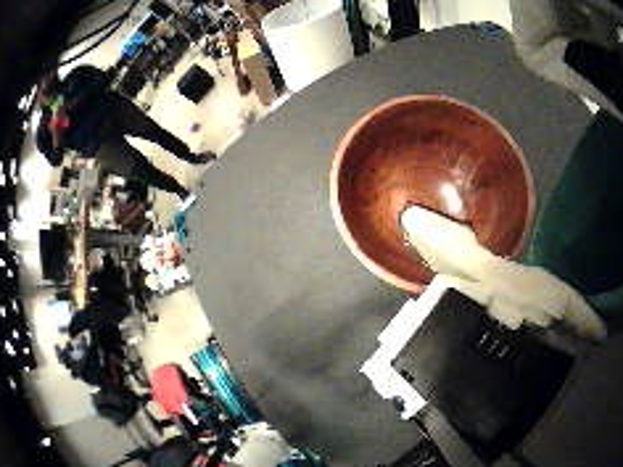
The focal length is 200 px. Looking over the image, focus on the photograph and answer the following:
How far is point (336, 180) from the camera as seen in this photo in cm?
18.0

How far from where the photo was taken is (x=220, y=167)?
378 millimetres

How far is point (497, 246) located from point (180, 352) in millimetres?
2306

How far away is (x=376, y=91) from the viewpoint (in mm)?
279

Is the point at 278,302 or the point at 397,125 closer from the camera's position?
the point at 397,125

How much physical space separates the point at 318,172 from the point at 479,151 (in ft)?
0.71

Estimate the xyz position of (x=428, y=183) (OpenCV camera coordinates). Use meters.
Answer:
(0.137, -0.063, 0.210)

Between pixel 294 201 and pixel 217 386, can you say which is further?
pixel 217 386

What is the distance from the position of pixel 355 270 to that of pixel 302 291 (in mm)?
84

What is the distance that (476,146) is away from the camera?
6.26 inches

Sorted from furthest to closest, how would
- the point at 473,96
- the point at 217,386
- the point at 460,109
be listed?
the point at 217,386 → the point at 473,96 → the point at 460,109

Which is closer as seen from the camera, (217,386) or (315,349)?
(315,349)

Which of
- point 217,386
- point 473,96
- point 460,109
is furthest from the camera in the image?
point 217,386

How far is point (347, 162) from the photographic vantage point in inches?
7.39

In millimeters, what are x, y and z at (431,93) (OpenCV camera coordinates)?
(179, -231, 245)

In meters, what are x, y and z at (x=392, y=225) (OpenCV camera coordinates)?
(0.091, -0.010, 0.216)

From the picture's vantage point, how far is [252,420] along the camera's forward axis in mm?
394

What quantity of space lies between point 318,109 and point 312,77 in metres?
0.55

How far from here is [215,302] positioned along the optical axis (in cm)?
34.8

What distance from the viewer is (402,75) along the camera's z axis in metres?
0.27

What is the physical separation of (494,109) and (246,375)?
62.6cm

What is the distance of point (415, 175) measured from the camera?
0.703 ft

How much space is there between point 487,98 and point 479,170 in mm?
189
